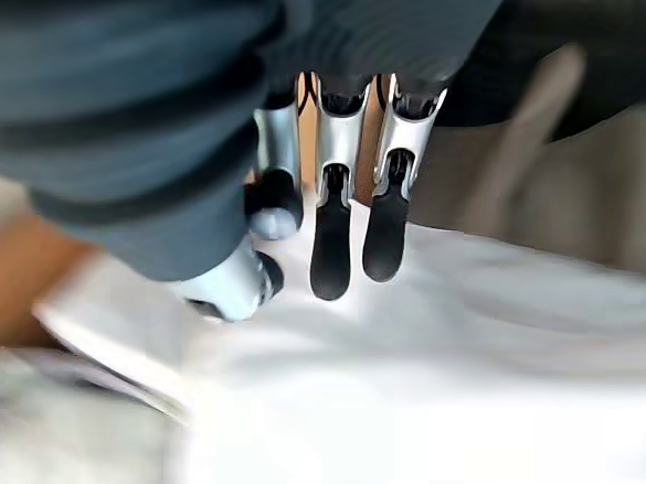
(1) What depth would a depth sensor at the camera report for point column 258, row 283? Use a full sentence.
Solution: In this image, the depth of point column 258, row 283 is roughly 0.10 meters.
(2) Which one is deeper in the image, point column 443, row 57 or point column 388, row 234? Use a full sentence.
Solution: Seen from the camera, of point column 388, row 234 and point column 443, row 57 the further one is point column 388, row 234.
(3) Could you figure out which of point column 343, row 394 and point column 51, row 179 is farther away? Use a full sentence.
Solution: When point column 343, row 394 and point column 51, row 179 are compared by camera distance, the farther is point column 343, row 394.
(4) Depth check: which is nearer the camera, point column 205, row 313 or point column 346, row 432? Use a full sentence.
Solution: Measured from the camera, the closer of point column 205, row 313 and point column 346, row 432 is point column 205, row 313.
